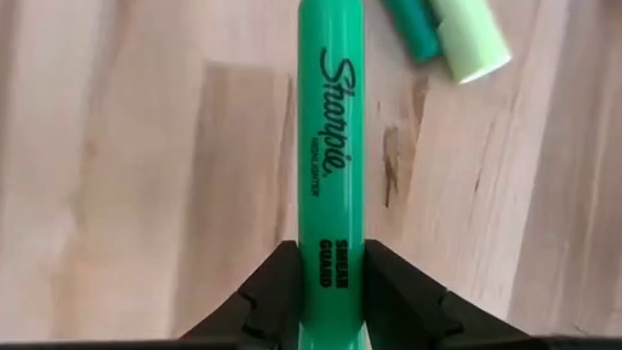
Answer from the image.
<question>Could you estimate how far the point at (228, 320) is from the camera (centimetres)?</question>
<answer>6.3 cm</answer>
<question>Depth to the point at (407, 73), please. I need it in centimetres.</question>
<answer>15.0 cm</answer>
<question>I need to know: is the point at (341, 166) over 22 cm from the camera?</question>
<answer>no</answer>
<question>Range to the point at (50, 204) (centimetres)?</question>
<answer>16.5 cm</answer>
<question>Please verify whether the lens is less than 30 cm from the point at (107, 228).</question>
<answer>yes</answer>
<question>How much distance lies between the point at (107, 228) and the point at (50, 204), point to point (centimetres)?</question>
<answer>2.9 cm</answer>
